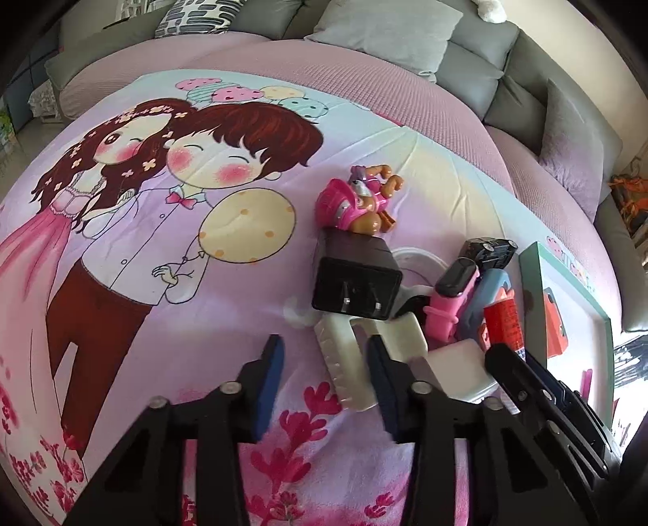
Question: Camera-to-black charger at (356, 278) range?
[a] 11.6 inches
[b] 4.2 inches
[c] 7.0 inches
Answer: [b] 4.2 inches

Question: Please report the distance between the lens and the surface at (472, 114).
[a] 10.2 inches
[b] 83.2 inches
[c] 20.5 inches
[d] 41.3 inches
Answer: [c] 20.5 inches

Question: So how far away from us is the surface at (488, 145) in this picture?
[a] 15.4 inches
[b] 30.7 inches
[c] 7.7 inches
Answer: [a] 15.4 inches

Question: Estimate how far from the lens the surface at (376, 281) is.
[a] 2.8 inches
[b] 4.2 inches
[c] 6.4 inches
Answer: [b] 4.2 inches

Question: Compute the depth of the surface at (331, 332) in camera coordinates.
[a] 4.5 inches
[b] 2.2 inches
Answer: [a] 4.5 inches

